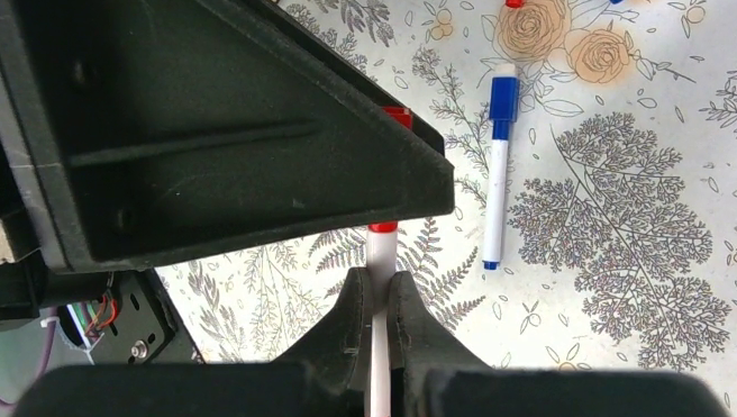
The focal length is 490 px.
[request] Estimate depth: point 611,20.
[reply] Around 24.2 centimetres
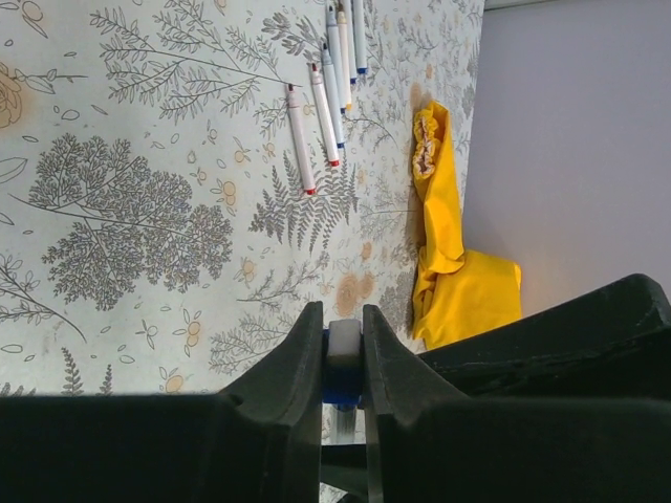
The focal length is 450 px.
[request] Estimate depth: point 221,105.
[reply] Around 29.7 centimetres
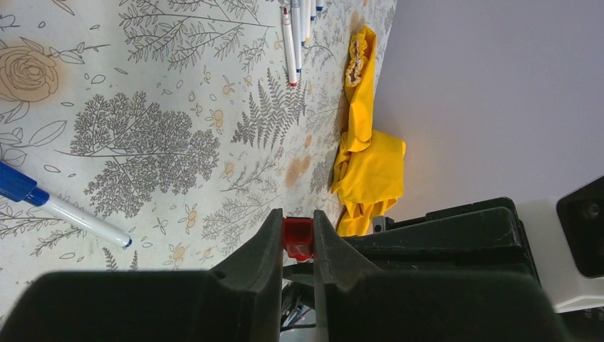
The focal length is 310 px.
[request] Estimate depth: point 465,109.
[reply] Around 70.7 centimetres
